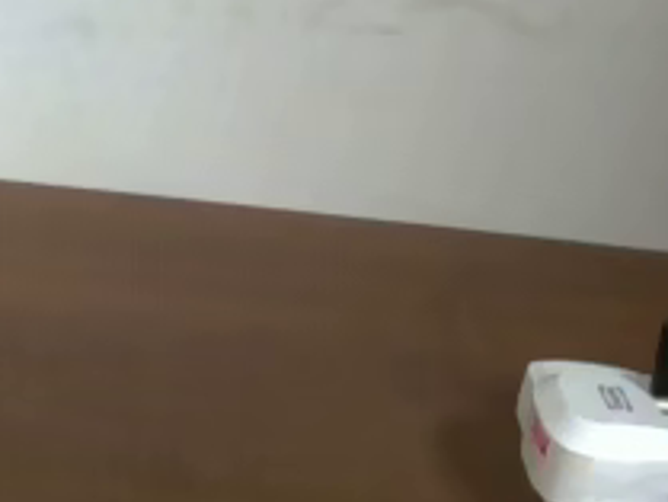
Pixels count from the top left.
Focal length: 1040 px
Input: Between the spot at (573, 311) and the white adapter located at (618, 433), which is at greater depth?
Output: The spot at (573, 311)
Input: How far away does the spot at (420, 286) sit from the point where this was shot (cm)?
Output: 56.4 centimetres
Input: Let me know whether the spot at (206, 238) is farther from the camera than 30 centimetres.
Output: Yes
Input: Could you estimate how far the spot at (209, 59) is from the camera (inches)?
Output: 23.2 inches
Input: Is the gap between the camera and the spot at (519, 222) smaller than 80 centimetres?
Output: Yes
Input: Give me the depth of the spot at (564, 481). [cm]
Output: 36.7 centimetres
